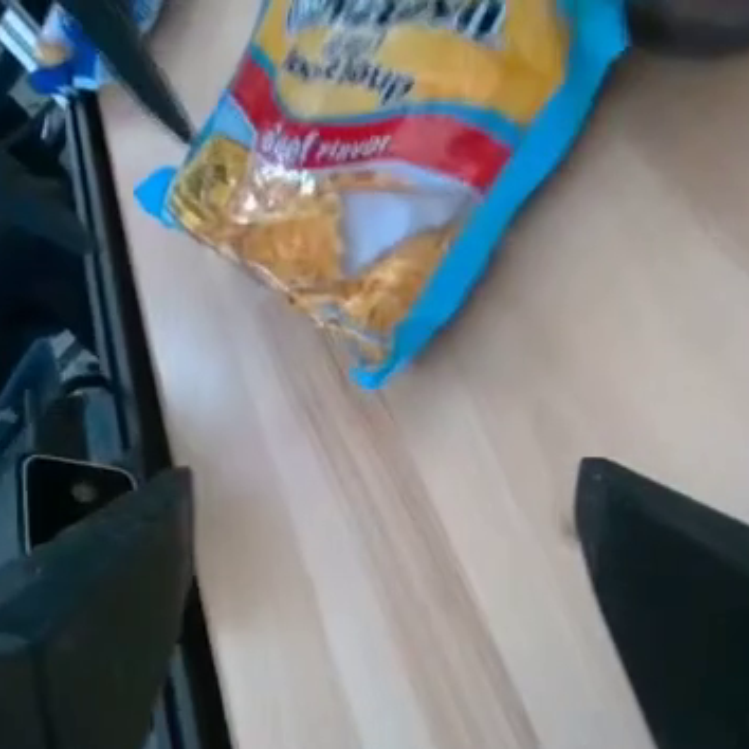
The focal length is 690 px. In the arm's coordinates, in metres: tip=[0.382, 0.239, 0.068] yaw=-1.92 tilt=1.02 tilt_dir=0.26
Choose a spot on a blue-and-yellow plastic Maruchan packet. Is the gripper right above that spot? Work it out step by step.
Blue-and-yellow plastic Maruchan packet: at (400, 115)
Spot straight below the gripper: (572, 553)
Error right in the image ≈ -0.014 m
Error up in the image ≈ 0.114 m
Image right, in the arm's axes = (cos(yaw), sin(yaw)) = (cos(-1.92), sin(-1.92)) = (-0.342, -0.940)
Image up, in the arm's axes = (-sin(yaw), cos(yaw)) = (0.940, -0.342)
Move = error right · image right + error up · image up = -0.014 · (-0.342, -0.940) + 0.114 · (0.940, -0.342) = (0.112, -0.026) m
Goal = tip + move = (0.382, 0.239) + (0.112, -0.026) = (0.494, 0.213) m
Distance to move = √(0.112² + (-0.026)²) = 0.115 m
Lined up (within 0.02 m)? 0.115 ≥ 0.02, so no
